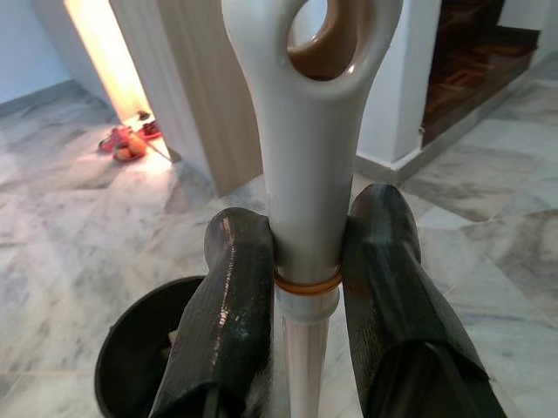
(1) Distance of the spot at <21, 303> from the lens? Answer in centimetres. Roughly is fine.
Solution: 114 centimetres.
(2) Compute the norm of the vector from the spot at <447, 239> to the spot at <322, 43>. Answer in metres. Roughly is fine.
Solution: 1.14 metres.
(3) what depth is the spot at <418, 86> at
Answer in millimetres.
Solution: 1102 millimetres.
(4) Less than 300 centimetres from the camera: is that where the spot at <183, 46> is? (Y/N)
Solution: Y.
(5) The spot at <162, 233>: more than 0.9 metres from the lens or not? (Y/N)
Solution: Y.
